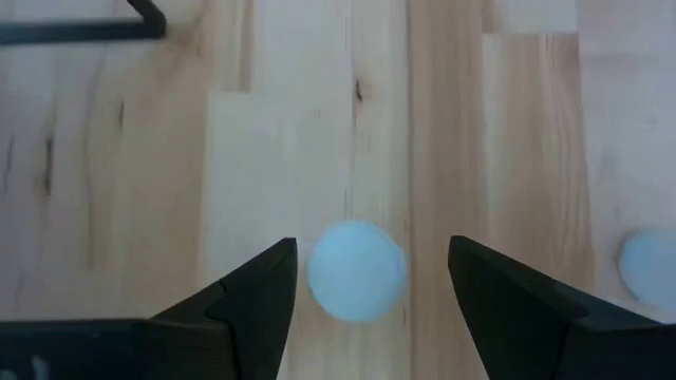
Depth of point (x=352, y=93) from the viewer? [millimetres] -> Roughly 163 mm from the viewpoint.
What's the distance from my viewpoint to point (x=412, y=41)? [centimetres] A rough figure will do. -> The camera is 16 cm from point (x=412, y=41).
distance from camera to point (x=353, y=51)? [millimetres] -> 166 mm.
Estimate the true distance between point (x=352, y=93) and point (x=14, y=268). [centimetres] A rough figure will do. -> I get 18 cm.
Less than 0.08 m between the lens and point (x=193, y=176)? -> No.
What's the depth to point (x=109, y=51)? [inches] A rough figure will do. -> That's 7 in.
